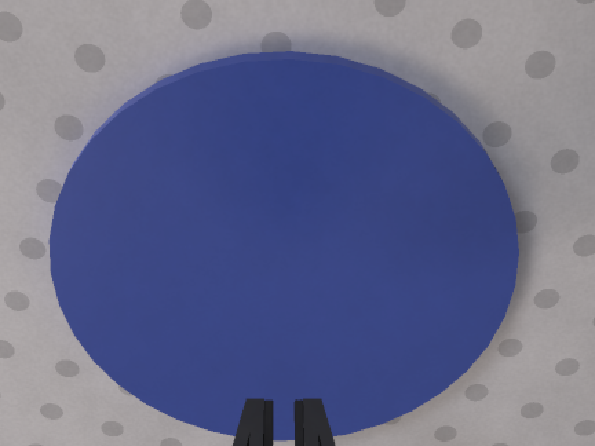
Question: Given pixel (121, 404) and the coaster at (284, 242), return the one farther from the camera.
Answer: pixel (121, 404)

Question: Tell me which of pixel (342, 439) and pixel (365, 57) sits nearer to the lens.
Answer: pixel (365, 57)

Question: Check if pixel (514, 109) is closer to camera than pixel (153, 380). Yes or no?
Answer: yes

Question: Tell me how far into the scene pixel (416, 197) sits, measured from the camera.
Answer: 139mm

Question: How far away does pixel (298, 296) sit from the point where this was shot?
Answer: 152mm

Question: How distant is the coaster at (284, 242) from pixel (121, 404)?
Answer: 61mm

